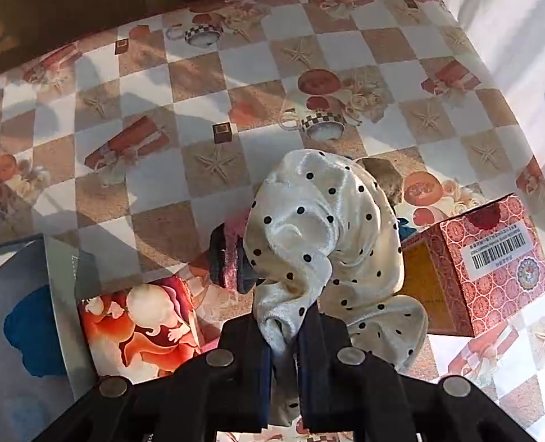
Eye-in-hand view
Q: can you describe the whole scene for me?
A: a black gripper is over a table covered with a checkered cloth printed with shells and starfish. a white cloth with dark dots is bunched up in the middle, with a red patterned box to its right and a colorful packet to its left. part of a grey bin with something blue in it shows at the left edge.
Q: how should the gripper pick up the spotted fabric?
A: pinch a raised fold of it and lift slowly so it doesn't drag the things around it.
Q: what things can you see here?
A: polka-dot cloth, patterned box, colorful packet, grey bin
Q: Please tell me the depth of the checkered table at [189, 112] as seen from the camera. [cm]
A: roughly 37.1 cm
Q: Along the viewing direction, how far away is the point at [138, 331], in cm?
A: roughly 24.5 cm
